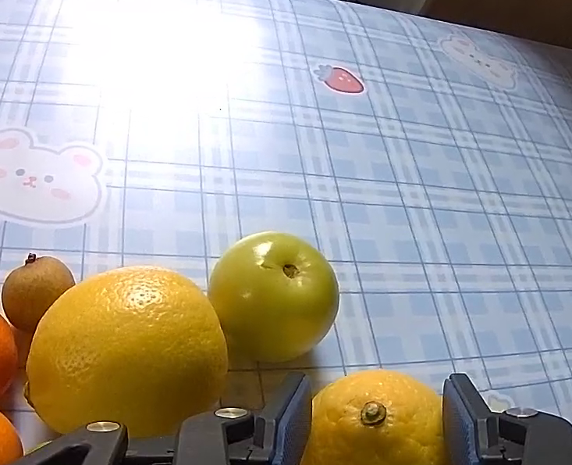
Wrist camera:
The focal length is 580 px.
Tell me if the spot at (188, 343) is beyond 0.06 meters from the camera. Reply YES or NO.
YES
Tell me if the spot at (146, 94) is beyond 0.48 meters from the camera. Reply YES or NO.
NO
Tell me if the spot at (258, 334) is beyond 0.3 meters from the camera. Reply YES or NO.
NO
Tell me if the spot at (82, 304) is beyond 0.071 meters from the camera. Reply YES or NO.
YES
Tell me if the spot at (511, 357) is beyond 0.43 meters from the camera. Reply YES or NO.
NO
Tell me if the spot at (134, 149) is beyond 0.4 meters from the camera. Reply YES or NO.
NO
